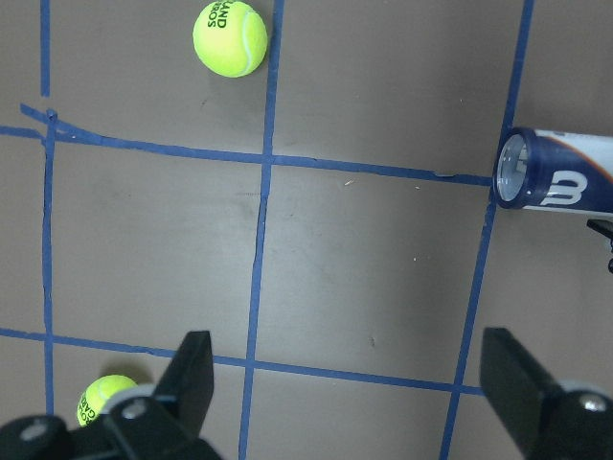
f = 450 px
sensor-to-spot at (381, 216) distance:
48 cm
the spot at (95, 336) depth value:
53 cm
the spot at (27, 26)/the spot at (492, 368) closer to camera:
the spot at (492, 368)
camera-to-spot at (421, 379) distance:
52 cm
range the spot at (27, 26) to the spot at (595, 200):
57 cm
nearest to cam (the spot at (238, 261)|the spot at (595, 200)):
the spot at (595, 200)
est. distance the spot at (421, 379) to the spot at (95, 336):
38 cm
